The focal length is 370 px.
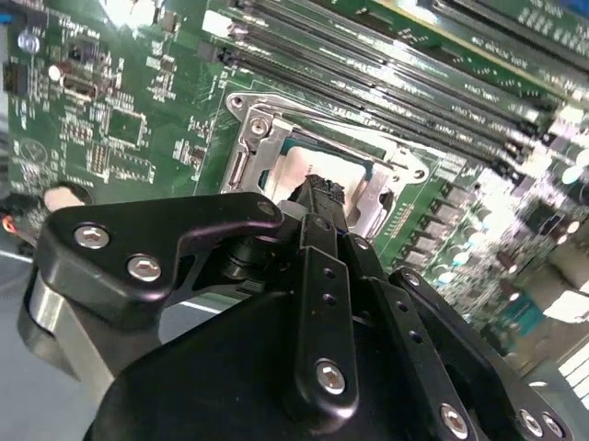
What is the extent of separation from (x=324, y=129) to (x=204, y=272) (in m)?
0.093

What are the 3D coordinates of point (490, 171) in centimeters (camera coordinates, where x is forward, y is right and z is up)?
(18.0, 9.8, 2.4)

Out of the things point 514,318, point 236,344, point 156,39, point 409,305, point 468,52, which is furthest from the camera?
point 514,318

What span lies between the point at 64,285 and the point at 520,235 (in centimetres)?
21.4

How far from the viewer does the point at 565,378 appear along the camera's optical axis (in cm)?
19.6

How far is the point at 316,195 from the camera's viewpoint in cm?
14.6

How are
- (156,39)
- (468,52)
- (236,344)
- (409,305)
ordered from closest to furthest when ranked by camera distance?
(236,344)
(409,305)
(468,52)
(156,39)

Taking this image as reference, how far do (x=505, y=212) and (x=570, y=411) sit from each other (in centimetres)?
10.9

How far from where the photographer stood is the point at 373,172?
16.7 cm

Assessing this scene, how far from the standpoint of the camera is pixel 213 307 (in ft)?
0.717

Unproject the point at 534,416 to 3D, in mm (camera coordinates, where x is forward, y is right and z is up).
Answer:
(80, 53, -44)

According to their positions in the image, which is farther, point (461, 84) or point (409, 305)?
point (461, 84)

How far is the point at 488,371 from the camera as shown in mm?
91

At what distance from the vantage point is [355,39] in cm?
14.7

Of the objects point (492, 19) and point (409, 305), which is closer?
point (409, 305)

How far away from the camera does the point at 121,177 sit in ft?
0.594

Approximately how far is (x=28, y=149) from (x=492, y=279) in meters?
0.259

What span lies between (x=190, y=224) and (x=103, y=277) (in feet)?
0.088

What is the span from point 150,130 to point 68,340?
0.123 meters

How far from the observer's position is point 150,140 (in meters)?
0.171

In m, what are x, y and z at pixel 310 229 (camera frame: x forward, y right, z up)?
(0.117, 0.006, -0.003)

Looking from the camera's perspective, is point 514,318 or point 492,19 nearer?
point 492,19

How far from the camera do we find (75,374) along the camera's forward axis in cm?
7.2
